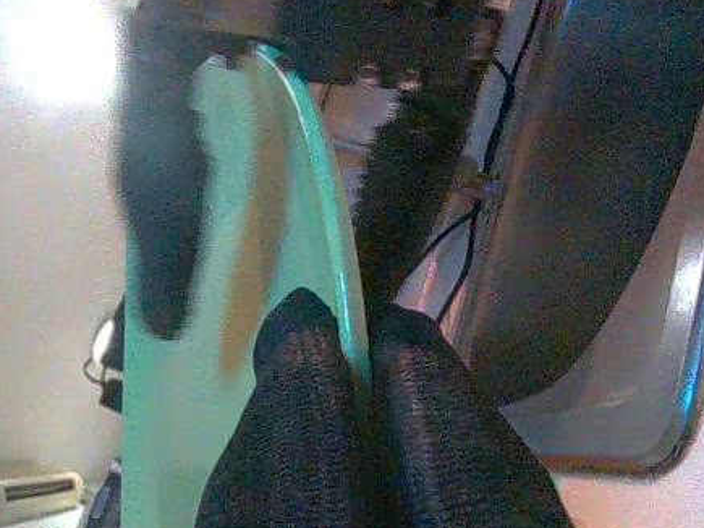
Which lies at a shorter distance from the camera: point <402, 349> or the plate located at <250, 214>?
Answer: point <402, 349>
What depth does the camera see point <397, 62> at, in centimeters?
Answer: 13.8 cm
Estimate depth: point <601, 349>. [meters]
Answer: 0.224 m
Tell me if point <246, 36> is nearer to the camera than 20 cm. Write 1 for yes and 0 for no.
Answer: 1
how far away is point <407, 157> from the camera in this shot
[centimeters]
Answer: 16.7 cm
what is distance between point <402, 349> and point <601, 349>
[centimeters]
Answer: 16.6 cm
